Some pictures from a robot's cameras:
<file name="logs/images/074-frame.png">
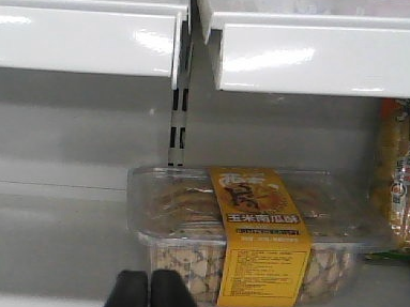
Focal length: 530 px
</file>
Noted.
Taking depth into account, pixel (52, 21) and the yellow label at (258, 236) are 276mm apart.
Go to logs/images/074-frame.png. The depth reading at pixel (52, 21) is 249mm.
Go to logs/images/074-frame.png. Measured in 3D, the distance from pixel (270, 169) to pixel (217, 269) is 157mm.
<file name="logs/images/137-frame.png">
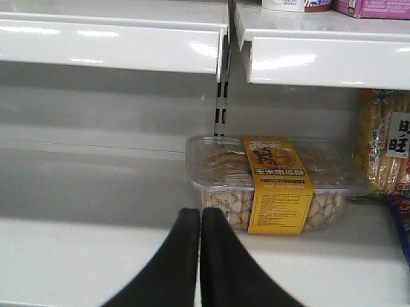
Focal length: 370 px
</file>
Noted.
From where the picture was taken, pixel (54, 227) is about 510mm away.
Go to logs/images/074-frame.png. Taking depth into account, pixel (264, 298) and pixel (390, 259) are 190mm apart.
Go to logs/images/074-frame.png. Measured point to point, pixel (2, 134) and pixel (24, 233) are 138mm apart.
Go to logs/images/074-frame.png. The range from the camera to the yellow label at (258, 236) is 460mm.
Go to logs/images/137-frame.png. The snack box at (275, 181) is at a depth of 463mm.
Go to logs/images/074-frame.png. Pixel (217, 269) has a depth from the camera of 475mm.
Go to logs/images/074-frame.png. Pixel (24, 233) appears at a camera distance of 596mm.
